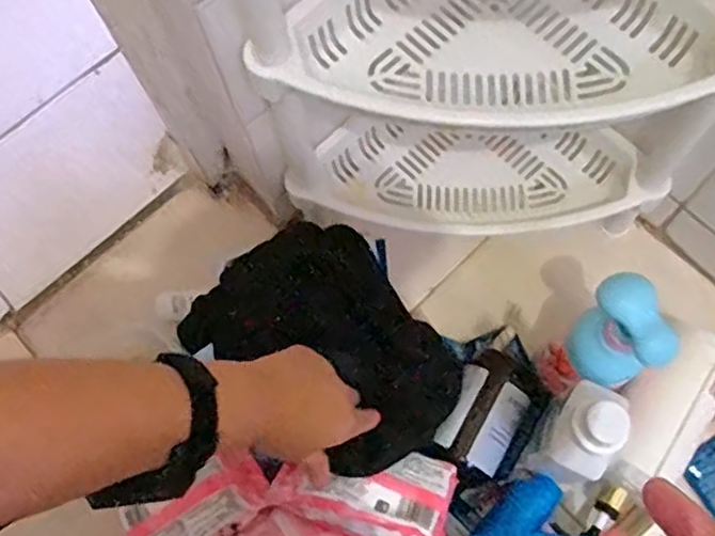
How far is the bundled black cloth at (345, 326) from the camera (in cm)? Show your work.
Edge pixels: (231, 259), (436, 431)
True span ~ 26.5 cm
Apparent span = sqrt((436 - 231)**2 + (431 - 259)**2) = 268 px
Focal length ~ 700 px
Distance from the camera = focal length * true span / apparent span = 700 * 26.5 / 268 = 69.2 cm
